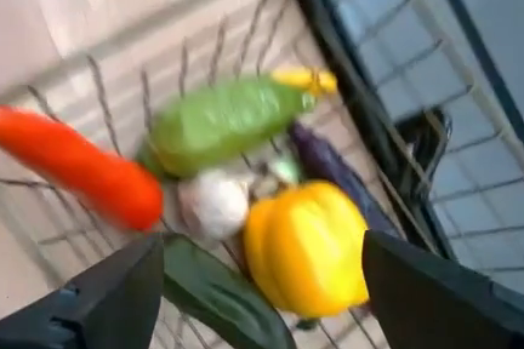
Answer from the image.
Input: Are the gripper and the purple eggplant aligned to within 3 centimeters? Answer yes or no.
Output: No
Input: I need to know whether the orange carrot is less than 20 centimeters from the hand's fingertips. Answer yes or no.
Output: Yes
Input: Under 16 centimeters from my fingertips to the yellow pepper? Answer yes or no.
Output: Yes
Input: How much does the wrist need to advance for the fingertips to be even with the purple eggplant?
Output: 16.9 centimeters
